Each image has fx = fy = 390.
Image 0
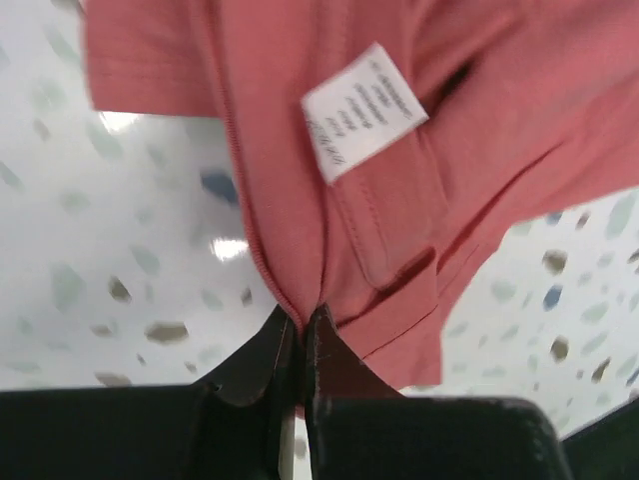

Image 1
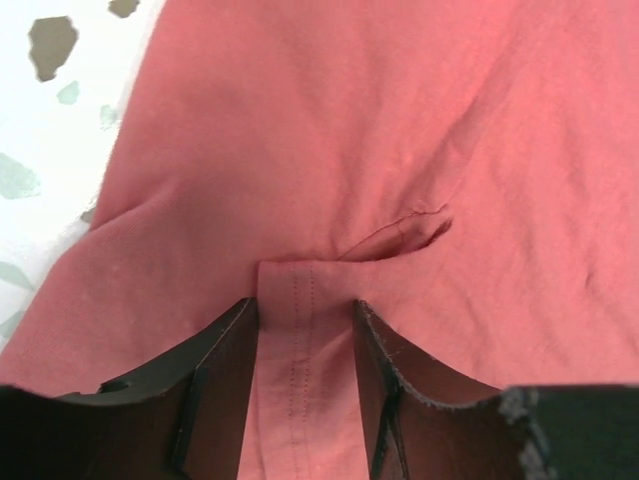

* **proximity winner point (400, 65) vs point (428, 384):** point (428, 384)
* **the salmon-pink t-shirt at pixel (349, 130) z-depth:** 0.142 metres
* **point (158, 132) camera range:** 0.121 metres
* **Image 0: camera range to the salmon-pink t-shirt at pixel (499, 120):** 0.151 metres
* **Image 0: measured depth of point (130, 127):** 0.166 metres
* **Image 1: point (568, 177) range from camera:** 0.181 metres
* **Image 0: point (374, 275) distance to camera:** 0.150 metres
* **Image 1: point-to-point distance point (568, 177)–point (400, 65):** 0.102 metres
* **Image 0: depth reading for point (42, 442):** 0.031 metres
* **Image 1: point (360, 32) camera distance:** 0.132 metres
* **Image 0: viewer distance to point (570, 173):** 0.189 metres
